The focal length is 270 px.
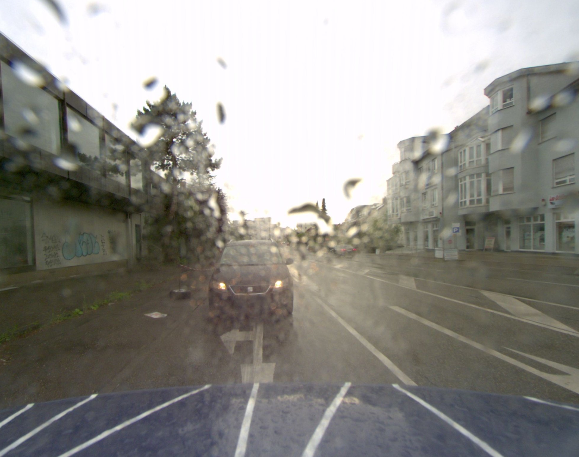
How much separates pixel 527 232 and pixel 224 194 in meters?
26.6

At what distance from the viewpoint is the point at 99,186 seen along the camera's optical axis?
36.3 ft

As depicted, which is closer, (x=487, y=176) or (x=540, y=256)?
(x=540, y=256)

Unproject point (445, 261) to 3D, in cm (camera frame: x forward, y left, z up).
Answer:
(1908, -1002, -224)

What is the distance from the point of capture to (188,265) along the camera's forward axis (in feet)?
66.7

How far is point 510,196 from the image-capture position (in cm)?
2042

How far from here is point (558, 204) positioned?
60.0 feet

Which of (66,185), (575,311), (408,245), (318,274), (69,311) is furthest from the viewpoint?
(408,245)

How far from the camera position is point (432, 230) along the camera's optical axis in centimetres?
2807

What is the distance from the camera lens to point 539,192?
19.9 metres

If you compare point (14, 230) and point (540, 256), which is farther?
point (540, 256)

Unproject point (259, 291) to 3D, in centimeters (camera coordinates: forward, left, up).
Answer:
(515, 62, -124)

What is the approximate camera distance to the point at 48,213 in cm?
968

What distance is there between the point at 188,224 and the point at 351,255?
643 inches

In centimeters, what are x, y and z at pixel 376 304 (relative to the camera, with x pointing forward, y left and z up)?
(730, -219, -201)

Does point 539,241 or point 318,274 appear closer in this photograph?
point 318,274

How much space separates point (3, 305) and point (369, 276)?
13.1 metres

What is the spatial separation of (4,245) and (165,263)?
30.7 feet

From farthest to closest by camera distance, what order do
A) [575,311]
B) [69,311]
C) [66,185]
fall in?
[66,185]
[575,311]
[69,311]

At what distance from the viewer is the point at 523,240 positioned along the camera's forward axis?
75.8 feet

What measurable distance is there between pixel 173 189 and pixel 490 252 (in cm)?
2552

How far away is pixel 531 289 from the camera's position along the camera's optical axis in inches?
356

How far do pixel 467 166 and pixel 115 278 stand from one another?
26.1 metres
